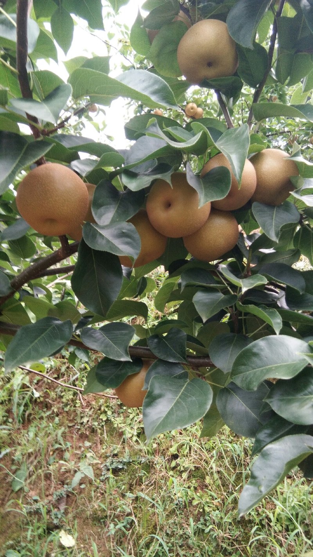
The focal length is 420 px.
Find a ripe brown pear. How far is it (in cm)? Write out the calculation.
Position in the image: (53, 199)
Edge pixels: (30, 171), (76, 229)
Size in the image = sqrt((76 - 30)^2 + (229 - 171)^2) = 74 px
Physical size ≈ 8.0 cm
Depth = focal length * physical size / size in the image = 420 * 8.0 / 74 = 45.4 cm
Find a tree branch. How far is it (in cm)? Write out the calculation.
Position in the image: (224, 109)
Edge pixels: (216, 89), (231, 127)
Size in the image = sqrt((231 - 216)^2 + (127 - 89)^2) = 41 px
Physical size ≈ 6.1 cm
Depth = focal length * physical size / size in the image = 420 * 6.1 / 41 = 62.5 cm
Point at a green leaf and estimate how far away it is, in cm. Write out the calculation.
Position in the image: (121, 88)
Edge pixels: (68, 80), (173, 94)
Size in the image = sqrt((173 - 68)^2 + (94 - 80)^2) = 106 px
Physical size ≈ 11.4 cm
Depth = focal length * physical size / size in the image = 420 * 11.4 / 106 = 45.2 cm
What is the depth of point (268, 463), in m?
0.38
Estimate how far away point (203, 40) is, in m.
0.55
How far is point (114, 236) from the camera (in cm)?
44.7
